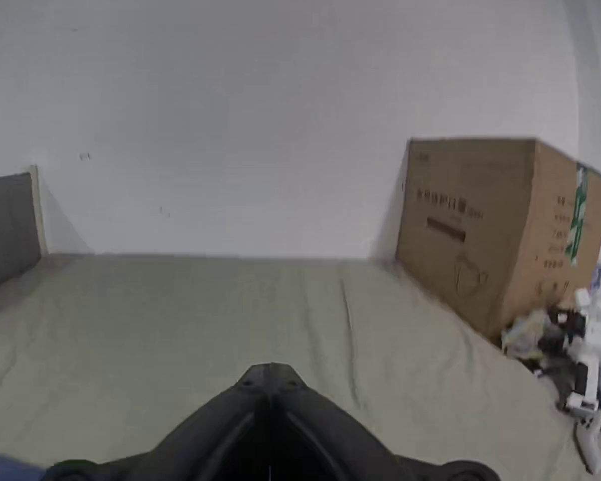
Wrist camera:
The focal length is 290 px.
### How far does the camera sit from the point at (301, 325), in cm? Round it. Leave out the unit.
64

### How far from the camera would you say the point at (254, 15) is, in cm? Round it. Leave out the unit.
81

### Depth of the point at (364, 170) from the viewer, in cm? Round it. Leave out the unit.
104

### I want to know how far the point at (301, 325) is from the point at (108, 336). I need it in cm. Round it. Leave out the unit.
44

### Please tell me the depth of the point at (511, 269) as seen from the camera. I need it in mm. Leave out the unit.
566

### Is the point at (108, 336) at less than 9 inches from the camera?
no

